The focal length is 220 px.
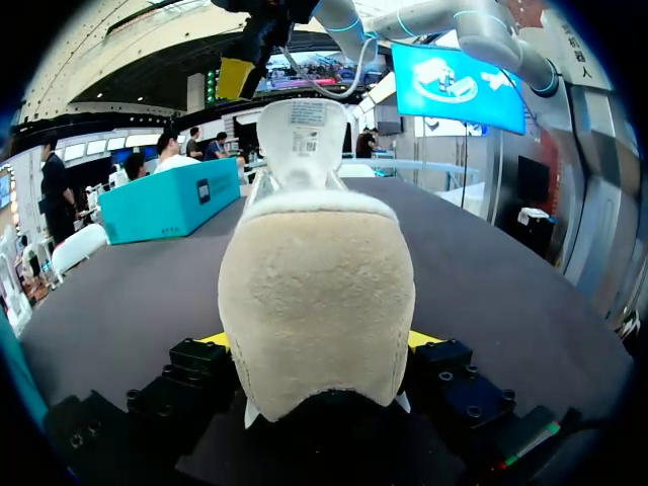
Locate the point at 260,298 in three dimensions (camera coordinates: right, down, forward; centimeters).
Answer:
(-1.7, 1.4, 5.7)

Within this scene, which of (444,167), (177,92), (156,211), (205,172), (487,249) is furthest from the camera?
(177,92)

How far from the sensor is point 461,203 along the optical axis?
1621mm

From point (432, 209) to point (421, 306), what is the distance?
1.190ft

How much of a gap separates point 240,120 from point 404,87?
649.8 cm

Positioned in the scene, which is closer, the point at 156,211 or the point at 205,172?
the point at 156,211

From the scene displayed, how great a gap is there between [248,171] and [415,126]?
13.316ft

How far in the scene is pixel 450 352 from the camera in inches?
2.58

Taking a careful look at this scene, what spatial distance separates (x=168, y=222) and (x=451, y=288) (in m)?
0.48

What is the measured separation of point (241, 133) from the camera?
5942 millimetres

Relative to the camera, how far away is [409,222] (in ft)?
1.25

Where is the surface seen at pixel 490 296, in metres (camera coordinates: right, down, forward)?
(0.180, 0.051, 0.172)

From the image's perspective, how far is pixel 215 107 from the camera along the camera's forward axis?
5455 mm

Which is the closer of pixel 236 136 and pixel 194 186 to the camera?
pixel 194 186

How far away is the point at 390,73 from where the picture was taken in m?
4.15

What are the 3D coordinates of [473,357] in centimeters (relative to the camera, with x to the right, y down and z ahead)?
(11.4, 8.2, 11.5)

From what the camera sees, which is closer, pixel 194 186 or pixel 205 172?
pixel 194 186

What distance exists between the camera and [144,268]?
0.832ft

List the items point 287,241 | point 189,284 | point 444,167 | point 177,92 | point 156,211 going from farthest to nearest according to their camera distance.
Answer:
point 177,92 → point 444,167 → point 156,211 → point 189,284 → point 287,241

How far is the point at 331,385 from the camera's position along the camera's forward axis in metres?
0.06

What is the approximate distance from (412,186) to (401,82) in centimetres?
113.3

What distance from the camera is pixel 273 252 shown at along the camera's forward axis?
0.185ft

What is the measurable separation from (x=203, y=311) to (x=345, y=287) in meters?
0.18
